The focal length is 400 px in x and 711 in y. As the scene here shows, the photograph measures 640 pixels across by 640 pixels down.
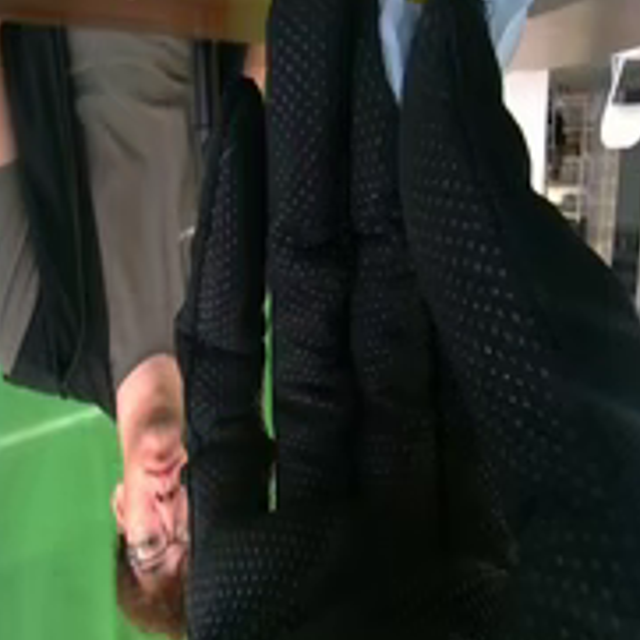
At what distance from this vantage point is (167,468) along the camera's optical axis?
74.7cm

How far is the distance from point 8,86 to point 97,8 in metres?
0.440

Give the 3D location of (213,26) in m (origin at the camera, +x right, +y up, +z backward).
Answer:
(-0.082, 0.128, -0.319)

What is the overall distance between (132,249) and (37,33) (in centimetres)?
21.2

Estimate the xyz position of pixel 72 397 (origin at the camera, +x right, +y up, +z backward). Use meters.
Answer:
(-0.437, -0.078, -0.722)

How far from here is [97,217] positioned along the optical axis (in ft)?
2.190

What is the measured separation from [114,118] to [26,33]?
12.0 cm

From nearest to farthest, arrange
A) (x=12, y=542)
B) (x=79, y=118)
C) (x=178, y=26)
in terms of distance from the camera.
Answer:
(x=178, y=26)
(x=79, y=118)
(x=12, y=542)

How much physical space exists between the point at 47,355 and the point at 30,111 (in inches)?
8.60

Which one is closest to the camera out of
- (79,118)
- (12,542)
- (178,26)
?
(178,26)

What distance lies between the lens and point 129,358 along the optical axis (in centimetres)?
74.6

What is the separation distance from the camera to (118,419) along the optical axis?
2.537ft

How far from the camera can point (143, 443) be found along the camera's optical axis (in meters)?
0.740

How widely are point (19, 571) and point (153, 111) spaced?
0.773m

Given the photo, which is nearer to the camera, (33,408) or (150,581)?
(150,581)

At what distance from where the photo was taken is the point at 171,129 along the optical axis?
69.1cm

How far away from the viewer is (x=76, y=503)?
104.7 centimetres

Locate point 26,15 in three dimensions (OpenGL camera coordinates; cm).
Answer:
(-19.5, 11.4, -27.9)

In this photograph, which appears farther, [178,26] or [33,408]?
[33,408]

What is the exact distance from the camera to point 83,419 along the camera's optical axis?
1.044m

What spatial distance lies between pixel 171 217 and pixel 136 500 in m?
0.301

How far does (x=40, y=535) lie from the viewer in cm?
100.8

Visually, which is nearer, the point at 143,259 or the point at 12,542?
the point at 143,259
